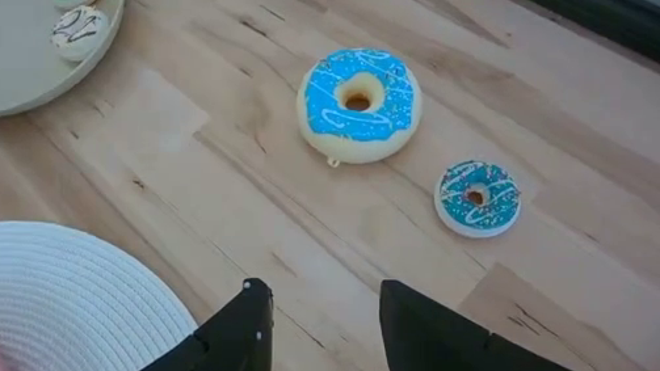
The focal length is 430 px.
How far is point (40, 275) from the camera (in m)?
0.29
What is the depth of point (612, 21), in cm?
29.2
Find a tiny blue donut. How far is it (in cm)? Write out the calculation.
Location: (475, 193)
Edges: (434, 199), (520, 199)
Span in the image = 520 - 434 = 86 px
Physical span ≈ 4.9 cm
Depth = focal length · physical span / span in the image = 430 · 4.9 / 86 = 24.5 cm
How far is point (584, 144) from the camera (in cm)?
27.2
